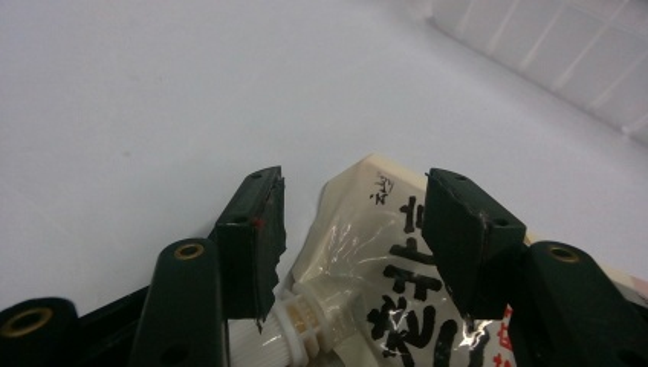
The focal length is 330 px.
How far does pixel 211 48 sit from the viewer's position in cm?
18.6

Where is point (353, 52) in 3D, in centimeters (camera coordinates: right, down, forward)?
(1.9, -8.3, 20.9)

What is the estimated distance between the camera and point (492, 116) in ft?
0.641

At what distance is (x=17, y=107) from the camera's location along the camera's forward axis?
138mm

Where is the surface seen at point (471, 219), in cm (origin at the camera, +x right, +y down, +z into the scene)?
(3.4, 0.8, 7.6)

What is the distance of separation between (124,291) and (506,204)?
16.1 centimetres

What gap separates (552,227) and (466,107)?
8.1 centimetres

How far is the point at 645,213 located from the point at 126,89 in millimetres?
267

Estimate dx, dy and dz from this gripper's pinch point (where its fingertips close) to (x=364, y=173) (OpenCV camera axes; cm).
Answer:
(0.7, -1.2, 2.1)

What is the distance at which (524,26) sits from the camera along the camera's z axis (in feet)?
0.676

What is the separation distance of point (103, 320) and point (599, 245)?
0.192 metres

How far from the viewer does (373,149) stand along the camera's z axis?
0.531ft

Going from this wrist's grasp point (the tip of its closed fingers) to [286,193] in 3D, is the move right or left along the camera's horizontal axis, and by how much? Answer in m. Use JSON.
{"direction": "left", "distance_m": 0.025}

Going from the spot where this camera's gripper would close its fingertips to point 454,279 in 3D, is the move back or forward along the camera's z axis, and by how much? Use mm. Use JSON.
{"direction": "back", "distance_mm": 30}

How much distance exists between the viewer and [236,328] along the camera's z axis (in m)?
0.079

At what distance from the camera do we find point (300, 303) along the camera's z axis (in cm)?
10.0

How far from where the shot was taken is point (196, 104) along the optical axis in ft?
0.518

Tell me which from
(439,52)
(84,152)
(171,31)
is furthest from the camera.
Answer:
(439,52)

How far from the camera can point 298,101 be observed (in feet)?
0.566

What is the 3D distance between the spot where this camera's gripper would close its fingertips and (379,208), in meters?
0.013

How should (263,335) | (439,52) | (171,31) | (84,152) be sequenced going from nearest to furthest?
(263,335) < (84,152) < (171,31) < (439,52)

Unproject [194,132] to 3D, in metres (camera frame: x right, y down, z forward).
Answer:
(-0.058, -0.023, 0.148)

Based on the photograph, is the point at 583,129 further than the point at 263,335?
Yes

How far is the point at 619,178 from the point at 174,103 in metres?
0.240

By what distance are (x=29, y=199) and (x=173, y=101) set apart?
0.068 m

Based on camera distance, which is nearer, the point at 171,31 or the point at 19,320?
the point at 19,320
